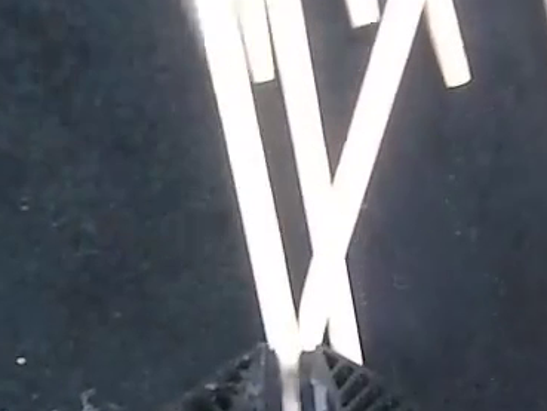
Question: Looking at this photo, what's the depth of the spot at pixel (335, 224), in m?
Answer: 0.128 meters

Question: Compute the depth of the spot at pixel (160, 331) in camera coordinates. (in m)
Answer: 0.131 meters

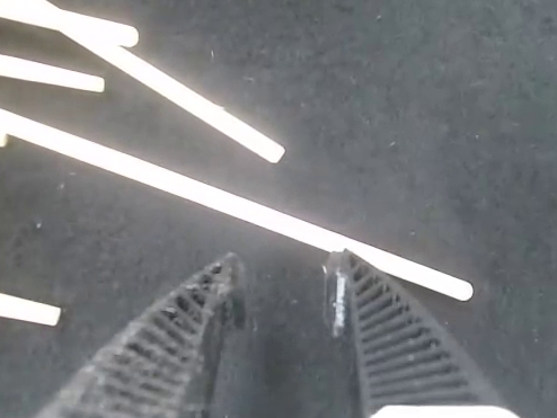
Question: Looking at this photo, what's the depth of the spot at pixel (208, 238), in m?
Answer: 0.149 meters

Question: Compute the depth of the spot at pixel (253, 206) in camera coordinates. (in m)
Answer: 0.152 meters

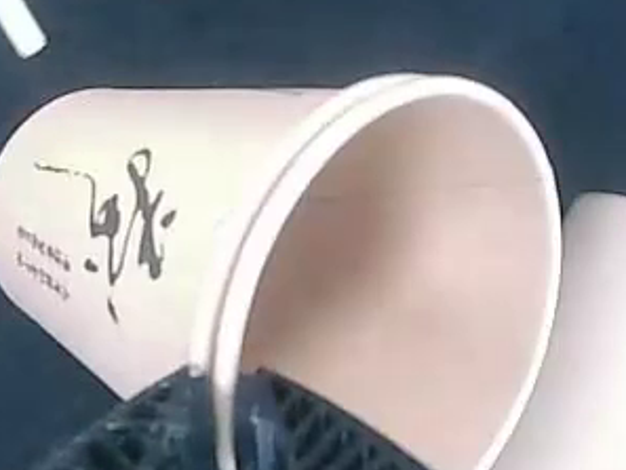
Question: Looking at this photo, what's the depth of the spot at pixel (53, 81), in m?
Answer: 0.214 meters

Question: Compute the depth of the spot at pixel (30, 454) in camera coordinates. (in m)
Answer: 0.230 meters

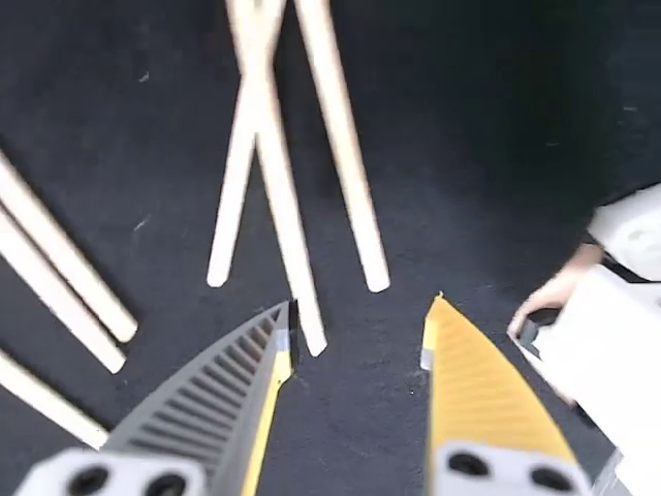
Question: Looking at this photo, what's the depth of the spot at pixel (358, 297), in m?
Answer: 0.180 meters

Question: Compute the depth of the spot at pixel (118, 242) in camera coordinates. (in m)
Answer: 0.157 meters

